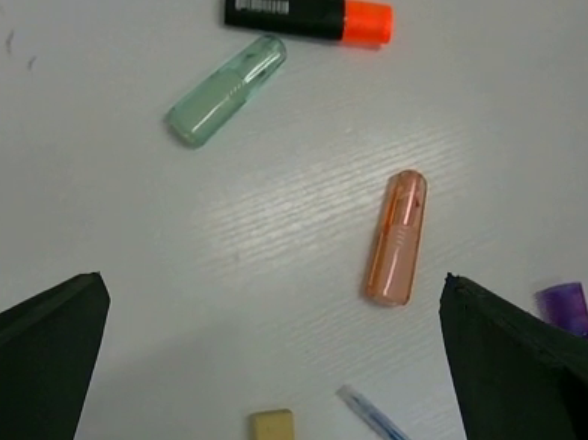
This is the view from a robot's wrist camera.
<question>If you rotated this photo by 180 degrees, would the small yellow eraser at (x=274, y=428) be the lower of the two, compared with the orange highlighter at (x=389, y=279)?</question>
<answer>no</answer>
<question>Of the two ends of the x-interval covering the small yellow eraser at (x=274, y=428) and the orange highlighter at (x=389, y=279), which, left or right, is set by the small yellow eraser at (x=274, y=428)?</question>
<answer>left</answer>
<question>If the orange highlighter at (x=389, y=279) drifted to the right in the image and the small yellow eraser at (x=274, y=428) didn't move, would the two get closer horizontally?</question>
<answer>no</answer>
